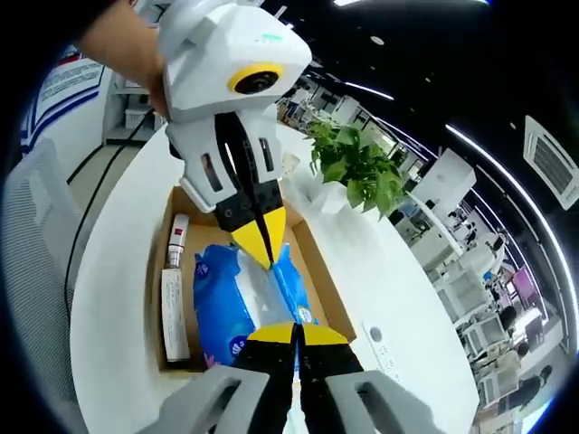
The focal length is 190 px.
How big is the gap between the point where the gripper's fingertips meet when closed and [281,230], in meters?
0.066

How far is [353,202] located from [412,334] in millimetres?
447

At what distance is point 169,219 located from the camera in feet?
0.907

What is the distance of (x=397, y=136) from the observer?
4881 mm

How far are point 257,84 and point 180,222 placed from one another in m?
0.307

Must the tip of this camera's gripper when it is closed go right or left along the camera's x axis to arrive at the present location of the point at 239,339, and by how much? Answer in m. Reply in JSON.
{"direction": "left", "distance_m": 0.052}

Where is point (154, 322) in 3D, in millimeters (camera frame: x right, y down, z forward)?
(-145, 90, 136)

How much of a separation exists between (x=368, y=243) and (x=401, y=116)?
594.2 cm

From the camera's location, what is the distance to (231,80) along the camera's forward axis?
6.1 cm

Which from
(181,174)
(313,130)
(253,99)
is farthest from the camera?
(313,130)

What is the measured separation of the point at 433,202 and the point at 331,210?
474.4 centimetres

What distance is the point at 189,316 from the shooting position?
0.229m

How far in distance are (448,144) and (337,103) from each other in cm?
377.4

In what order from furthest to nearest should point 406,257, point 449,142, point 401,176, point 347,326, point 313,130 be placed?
point 449,142 → point 406,257 → point 313,130 → point 401,176 → point 347,326

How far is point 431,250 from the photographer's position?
243.5 centimetres

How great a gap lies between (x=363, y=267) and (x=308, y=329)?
0.491m

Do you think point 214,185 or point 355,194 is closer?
point 214,185

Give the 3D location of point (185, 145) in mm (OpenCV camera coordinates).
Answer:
(-66, -52, 90)

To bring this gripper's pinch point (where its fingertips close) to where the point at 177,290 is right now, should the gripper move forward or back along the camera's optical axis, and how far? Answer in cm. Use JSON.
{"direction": "forward", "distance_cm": 6.6}

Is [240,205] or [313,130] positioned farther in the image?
[313,130]

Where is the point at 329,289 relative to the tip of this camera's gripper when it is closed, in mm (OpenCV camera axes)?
(52, 56, 234)

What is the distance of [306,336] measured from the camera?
0.088 metres

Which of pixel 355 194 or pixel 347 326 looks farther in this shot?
pixel 355 194

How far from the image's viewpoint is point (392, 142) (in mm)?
5045

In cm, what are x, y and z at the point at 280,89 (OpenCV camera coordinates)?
(-1.0, -8.2, 8.5)

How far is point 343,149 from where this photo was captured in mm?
528

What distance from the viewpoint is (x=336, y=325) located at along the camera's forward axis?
12.75 inches
